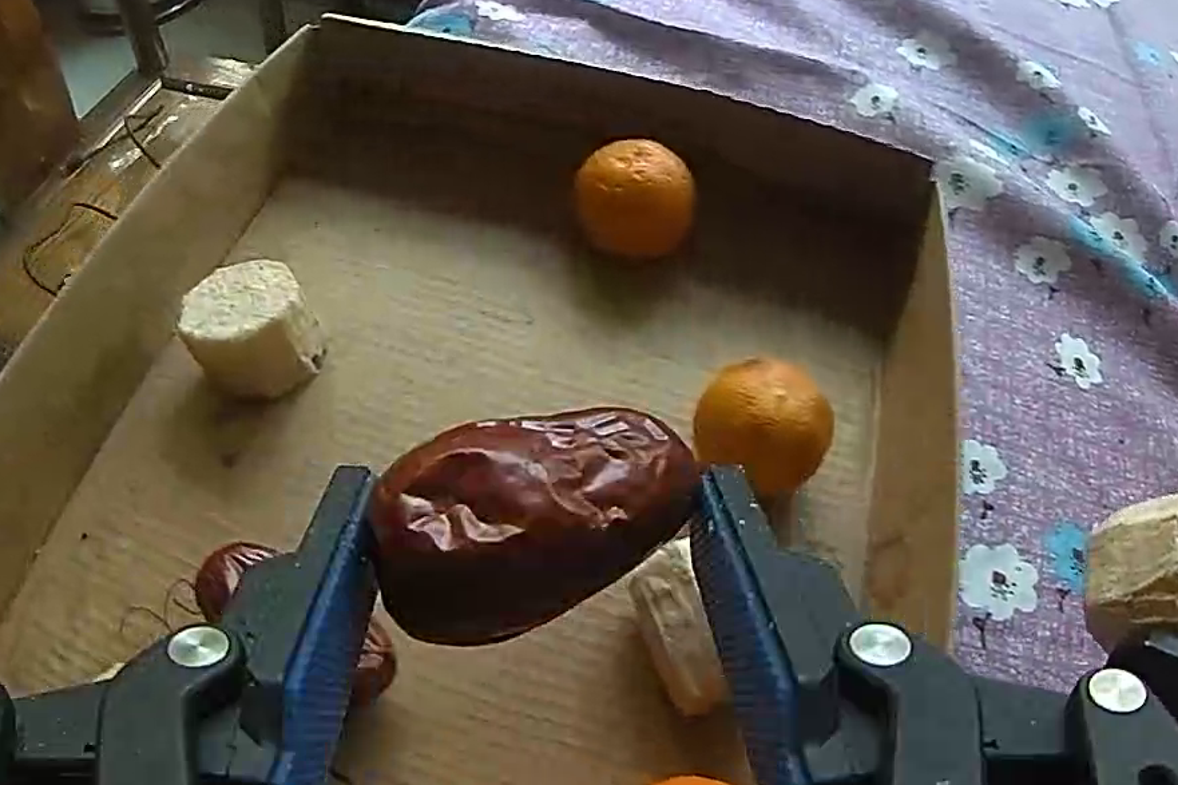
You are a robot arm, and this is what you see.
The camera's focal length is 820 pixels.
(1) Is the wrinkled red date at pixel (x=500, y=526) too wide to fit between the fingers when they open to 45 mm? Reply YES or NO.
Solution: NO
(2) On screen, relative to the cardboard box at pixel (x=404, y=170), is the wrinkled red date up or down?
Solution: Down
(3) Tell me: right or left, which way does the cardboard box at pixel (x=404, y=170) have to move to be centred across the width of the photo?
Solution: Right
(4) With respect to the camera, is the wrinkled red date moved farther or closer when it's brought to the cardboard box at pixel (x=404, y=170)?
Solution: Farther
